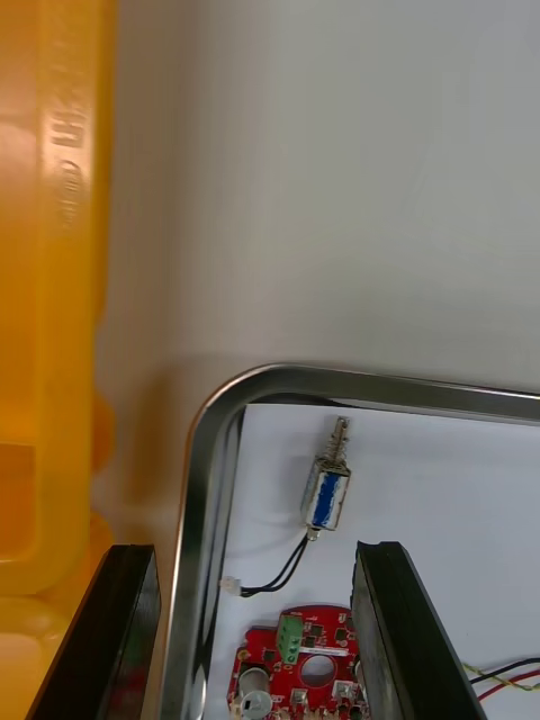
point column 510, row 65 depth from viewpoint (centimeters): 18.2
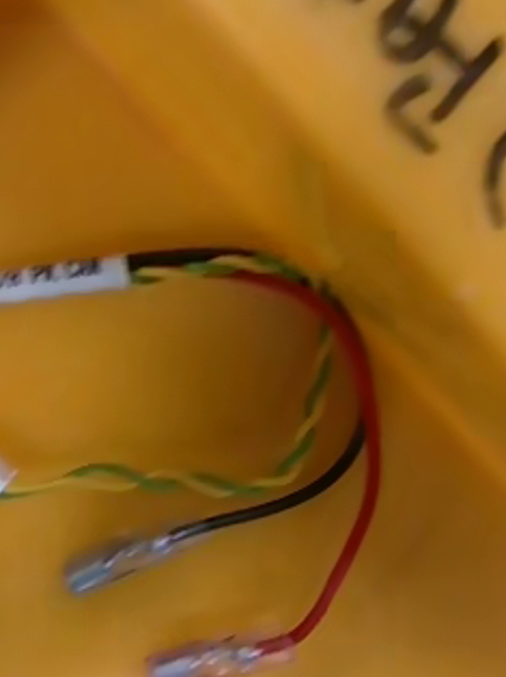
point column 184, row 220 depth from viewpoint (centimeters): 11.7
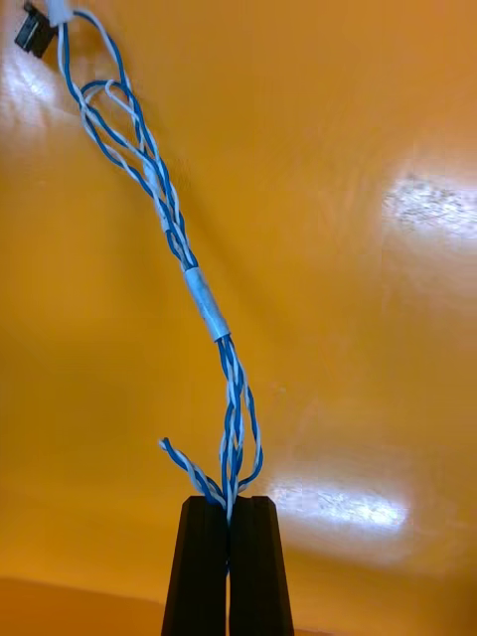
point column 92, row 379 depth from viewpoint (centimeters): 14.3
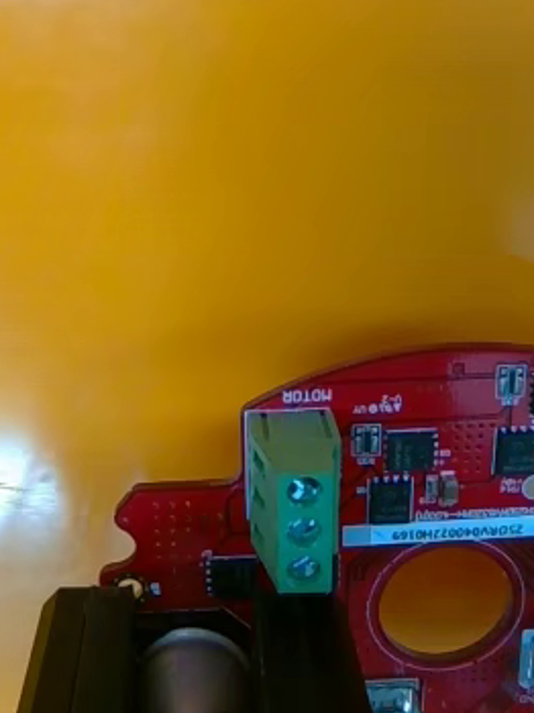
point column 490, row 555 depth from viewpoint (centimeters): 11.9
